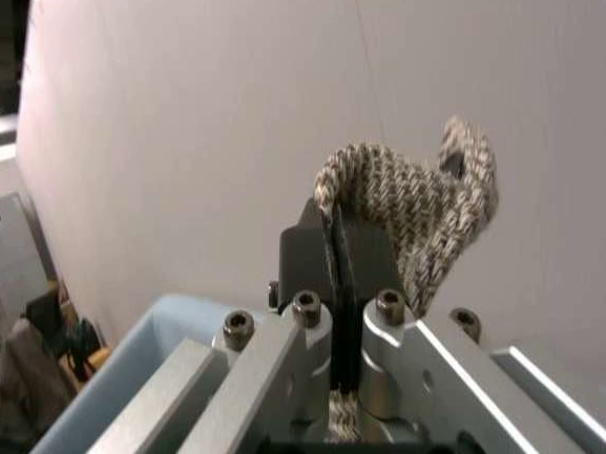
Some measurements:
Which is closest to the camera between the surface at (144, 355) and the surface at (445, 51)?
surface at (445, 51)
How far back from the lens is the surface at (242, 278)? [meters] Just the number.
1.097
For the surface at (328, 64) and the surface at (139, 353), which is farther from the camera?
surface at (139, 353)
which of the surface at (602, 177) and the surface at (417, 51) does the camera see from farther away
surface at (417, 51)
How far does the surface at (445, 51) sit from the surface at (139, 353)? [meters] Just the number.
1.380
